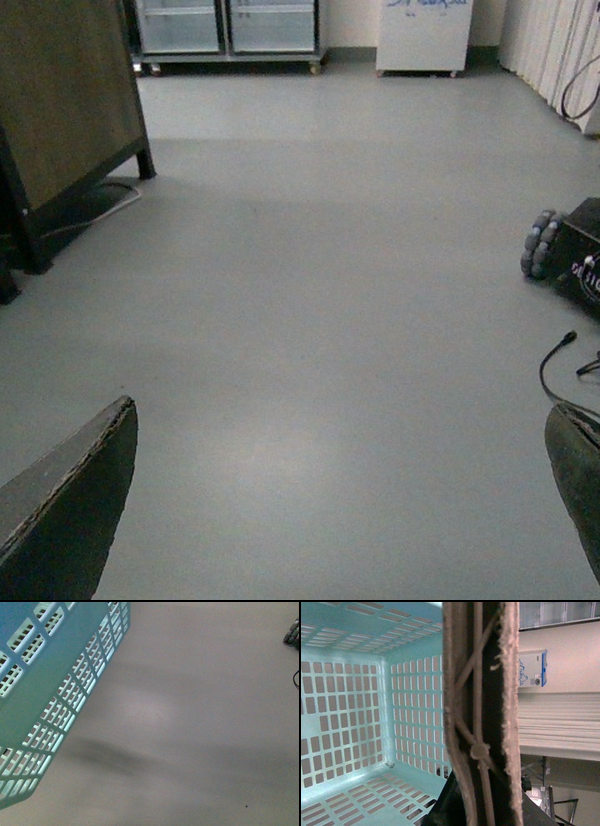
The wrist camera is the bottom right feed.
### how far away is the basket at pixel (344, 716) from the camera in this shot
No need to be exact.
31 centimeters.

### i need the depth for the spot at pixel (311, 735)
No need to be exact.
28 centimeters.

### I need the actual distance from the spot at pixel (369, 690) to the basket at pixel (344, 716), not the on-screen one. No need to be exact.
6 centimeters.

### In this photo, does the spot at pixel (316, 714) lie less than 55 centimeters from the point the shot was taken from? Reply YES or NO.
YES.

### Range to the spot at pixel (369, 690)? No need to be exact.
33 centimeters.

### What's the length of the vector from the spot at pixel (351, 684) to the spot at pixel (405, 693)? No need to be exact.
8 centimeters.

